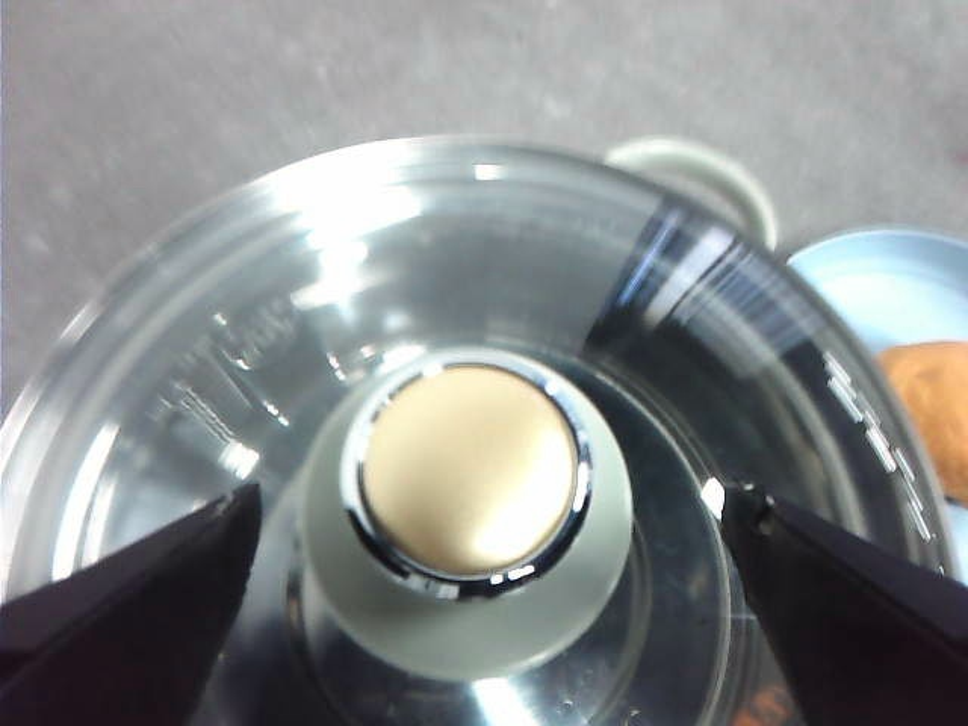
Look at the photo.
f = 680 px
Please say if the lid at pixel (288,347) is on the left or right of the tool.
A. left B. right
A. left
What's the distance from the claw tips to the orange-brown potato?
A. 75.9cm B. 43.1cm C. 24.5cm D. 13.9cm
C. 24.5cm
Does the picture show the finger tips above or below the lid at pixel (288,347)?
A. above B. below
B. below
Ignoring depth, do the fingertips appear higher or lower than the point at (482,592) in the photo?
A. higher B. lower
A. higher
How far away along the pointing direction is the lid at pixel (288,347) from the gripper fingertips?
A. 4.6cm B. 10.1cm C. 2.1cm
B. 10.1cm
